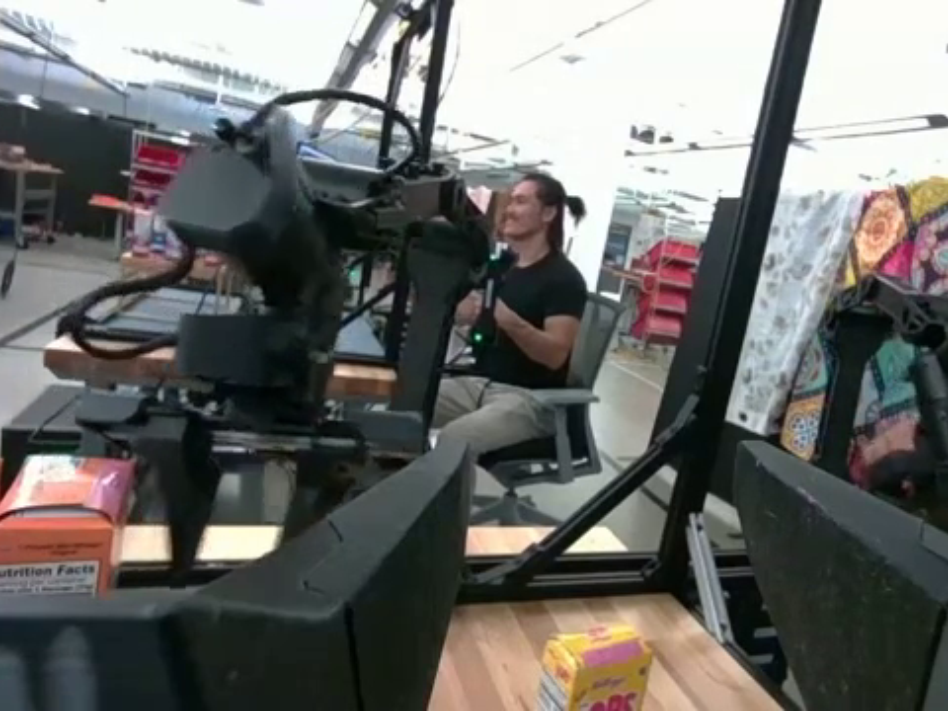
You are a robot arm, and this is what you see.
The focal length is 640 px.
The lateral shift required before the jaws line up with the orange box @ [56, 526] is 0.206 m to the left.
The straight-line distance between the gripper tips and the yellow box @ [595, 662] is 0.414 m.
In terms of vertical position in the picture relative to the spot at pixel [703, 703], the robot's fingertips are further up.
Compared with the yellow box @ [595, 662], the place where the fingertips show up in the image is higher.
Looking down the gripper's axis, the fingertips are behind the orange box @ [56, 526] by 0.114 m.
